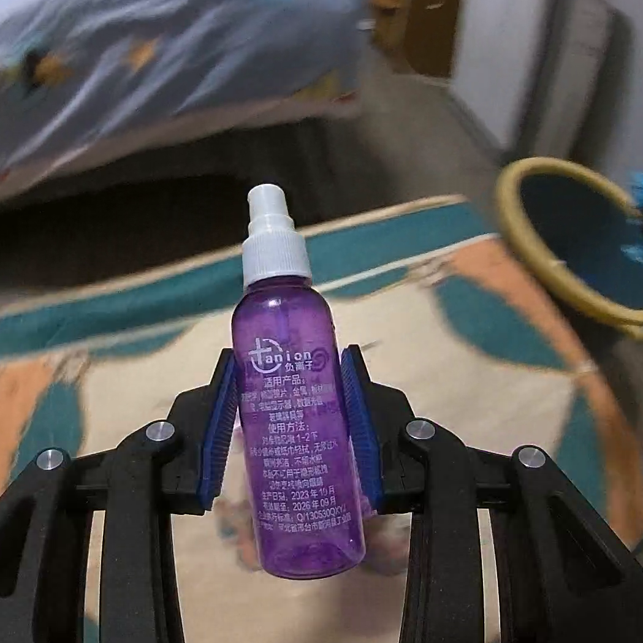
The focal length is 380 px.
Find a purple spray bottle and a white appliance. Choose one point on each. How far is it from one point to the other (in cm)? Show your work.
Purple spray bottle: pixel (293, 419), depth ≈ 9.7 cm
White appliance: pixel (536, 13), depth ≈ 54.2 cm
Offset in the image plane ≈ 78.2 cm
Depth offset = 54.2 - 9.7 = 44.5 cm
Distance = √(offset in the image plane² + depth offset²) = √(78.2² + 44.5²) = 90.0 cm
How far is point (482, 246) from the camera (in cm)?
33.6
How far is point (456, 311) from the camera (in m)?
0.293
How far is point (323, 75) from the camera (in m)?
0.387
